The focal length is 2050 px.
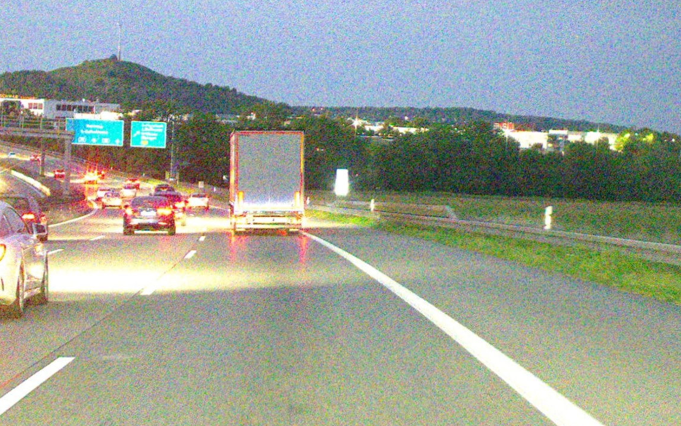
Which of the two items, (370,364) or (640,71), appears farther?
(640,71)

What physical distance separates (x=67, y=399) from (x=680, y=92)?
18.4 m

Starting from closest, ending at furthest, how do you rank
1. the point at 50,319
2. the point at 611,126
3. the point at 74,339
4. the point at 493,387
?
1. the point at 493,387
2. the point at 74,339
3. the point at 50,319
4. the point at 611,126

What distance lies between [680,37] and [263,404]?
60.0ft

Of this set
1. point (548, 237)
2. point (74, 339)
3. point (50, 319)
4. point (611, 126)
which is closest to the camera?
point (74, 339)

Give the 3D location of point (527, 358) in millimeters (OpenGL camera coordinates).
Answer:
(1743, -1341, -19059)

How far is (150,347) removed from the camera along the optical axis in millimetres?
20029

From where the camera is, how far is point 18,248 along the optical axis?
22.9 metres

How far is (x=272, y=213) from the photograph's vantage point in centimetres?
7340

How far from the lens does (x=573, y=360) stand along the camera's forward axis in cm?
1882

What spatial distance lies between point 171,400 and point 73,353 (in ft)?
13.9

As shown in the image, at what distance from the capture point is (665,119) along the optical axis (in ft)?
105

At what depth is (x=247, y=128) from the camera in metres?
73.2

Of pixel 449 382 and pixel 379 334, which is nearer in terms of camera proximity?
pixel 449 382

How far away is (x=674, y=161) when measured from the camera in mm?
31787

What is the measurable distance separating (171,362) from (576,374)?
3.71 metres

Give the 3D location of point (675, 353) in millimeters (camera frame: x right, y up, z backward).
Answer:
(3231, -1346, -19772)

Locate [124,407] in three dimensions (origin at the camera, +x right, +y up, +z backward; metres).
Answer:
(-1.54, -1.38, -14.58)

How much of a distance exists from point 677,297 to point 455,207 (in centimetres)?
4170

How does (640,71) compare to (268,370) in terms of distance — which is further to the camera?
(640,71)

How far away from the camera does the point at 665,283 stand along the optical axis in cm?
3151

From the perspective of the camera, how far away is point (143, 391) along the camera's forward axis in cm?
1568

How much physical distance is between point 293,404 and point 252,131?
191 ft
